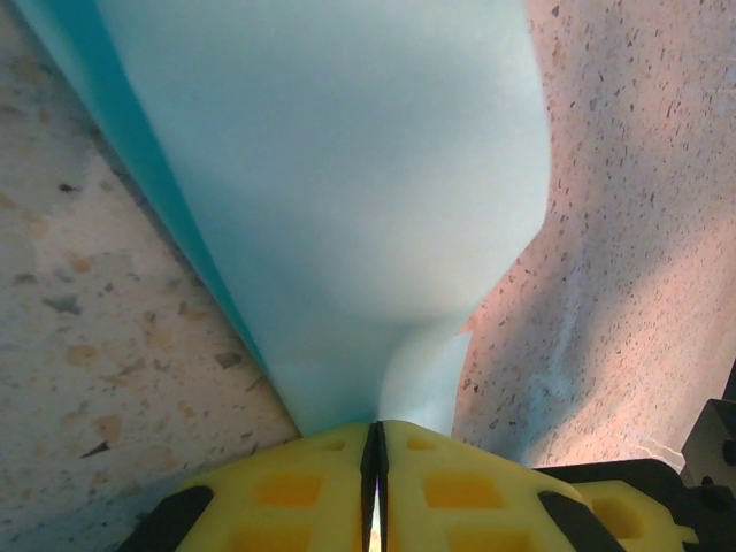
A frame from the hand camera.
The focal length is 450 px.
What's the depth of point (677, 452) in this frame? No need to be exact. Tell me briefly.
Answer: I'd estimate 39 cm.
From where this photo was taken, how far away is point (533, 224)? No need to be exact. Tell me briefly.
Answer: Approximately 12 cm.
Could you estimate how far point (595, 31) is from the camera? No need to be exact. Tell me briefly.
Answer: 11 cm from the camera.
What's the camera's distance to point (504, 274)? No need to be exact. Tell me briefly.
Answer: The depth is 11 cm.
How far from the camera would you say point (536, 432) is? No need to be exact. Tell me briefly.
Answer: It's 16 cm away.
